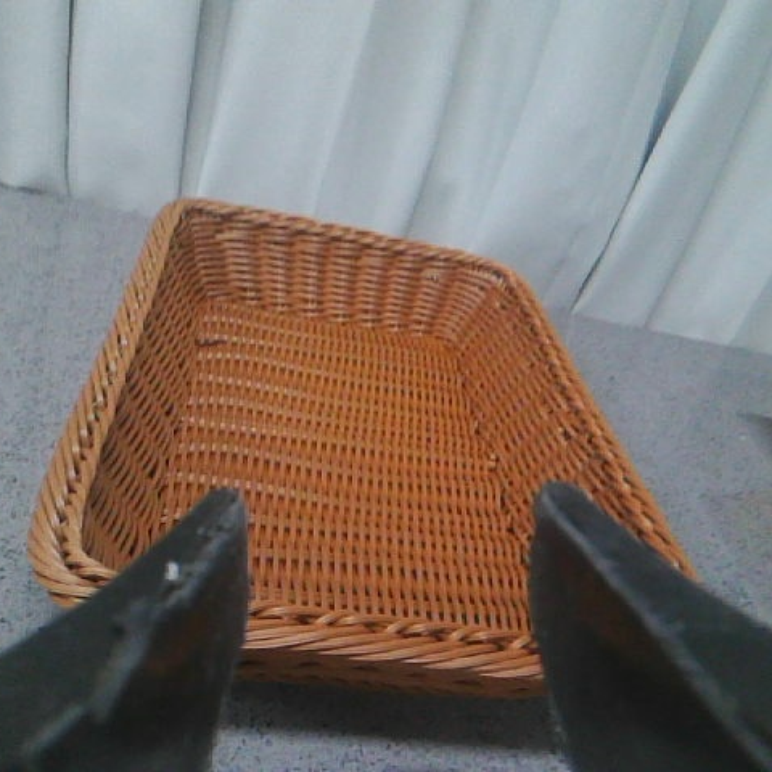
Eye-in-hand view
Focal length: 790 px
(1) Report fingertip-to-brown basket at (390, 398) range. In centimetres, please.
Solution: 34.7
